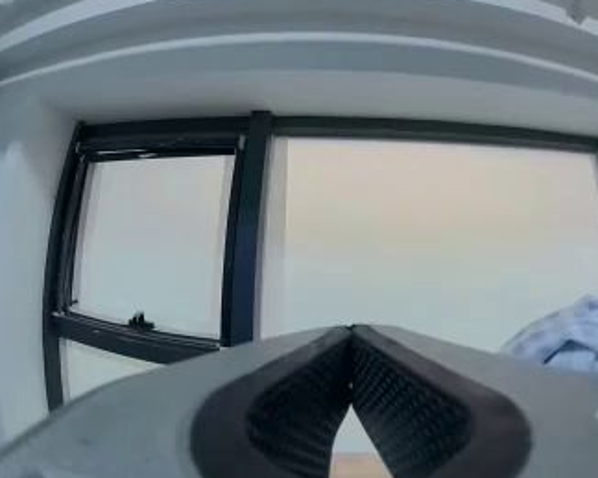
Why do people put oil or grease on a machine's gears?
It cuts down friction, so the gears run smoothly and wear out more slowly.
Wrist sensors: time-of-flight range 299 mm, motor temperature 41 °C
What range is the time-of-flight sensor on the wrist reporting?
The time-of-flight sensor reports a range of 299 mm.
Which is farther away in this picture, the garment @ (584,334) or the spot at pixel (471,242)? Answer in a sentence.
Between the garment @ (584,334) and the spot at pixel (471,242), the more distant from the lens is the spot at pixel (471,242).
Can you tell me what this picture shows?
A robot gripper's dark, textured fingers are in the foreground, facing a wide, dark-framed window set in a pale wall, with a bit of light checked cloth off to one side.
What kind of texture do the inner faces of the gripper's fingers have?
They have a fine, bumpy, grid-like texture.
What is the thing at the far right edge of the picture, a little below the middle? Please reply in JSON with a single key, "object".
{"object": "light blue and white checked cloth, possibly a garment"}
